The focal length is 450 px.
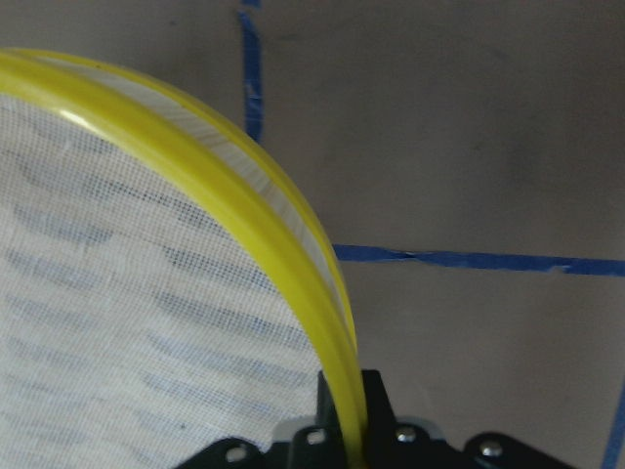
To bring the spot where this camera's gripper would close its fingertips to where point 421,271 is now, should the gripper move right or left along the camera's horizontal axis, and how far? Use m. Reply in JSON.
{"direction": "right", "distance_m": 0.054}

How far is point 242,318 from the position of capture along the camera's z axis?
0.485ft

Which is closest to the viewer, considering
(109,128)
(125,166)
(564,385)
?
(109,128)

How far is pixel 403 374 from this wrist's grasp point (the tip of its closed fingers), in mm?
153

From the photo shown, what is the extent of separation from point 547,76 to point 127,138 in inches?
8.81

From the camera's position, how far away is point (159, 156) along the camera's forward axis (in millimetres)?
101

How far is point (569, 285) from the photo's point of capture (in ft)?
0.896

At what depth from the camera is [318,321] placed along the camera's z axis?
0.113m

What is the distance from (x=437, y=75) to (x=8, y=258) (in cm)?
21.3

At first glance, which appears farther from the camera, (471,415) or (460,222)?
(471,415)

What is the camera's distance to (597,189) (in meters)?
0.254

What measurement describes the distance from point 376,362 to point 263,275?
7.20 inches

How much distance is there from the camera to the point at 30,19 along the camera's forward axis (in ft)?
0.832

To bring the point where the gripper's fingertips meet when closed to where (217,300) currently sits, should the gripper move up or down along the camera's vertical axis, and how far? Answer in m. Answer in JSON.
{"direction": "up", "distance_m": 0.036}

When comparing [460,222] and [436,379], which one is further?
[436,379]

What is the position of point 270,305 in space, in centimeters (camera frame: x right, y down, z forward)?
(-1.4, 2.3, 14.6)

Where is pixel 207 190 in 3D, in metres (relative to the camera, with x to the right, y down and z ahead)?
(-0.024, -0.010, 0.103)

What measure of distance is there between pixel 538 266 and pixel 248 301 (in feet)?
0.654

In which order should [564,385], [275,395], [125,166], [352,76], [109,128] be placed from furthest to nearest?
1. [564,385]
2. [352,76]
3. [275,395]
4. [125,166]
5. [109,128]

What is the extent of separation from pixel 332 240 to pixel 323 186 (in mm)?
34

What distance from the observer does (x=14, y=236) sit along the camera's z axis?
0.142 metres

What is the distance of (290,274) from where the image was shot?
0.110 metres

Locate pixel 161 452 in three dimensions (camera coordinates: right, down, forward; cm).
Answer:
(-5.6, 7.9, 16.5)

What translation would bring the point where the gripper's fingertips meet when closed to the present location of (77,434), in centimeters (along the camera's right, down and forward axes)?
(-9.7, 1.4, 0.3)

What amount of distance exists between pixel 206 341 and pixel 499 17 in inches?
8.39

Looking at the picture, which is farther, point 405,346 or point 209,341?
point 405,346

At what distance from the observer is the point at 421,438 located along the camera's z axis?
0.113 metres
